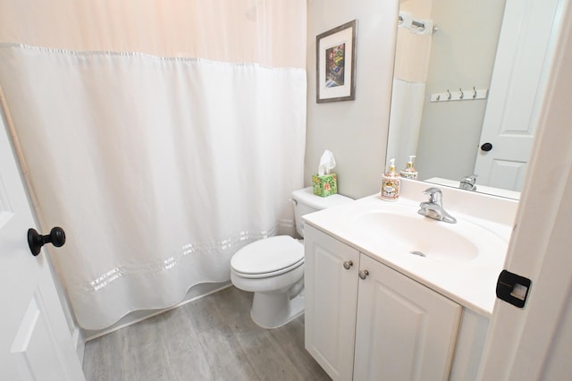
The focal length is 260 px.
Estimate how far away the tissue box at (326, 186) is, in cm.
162.5
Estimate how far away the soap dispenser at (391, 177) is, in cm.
121.8
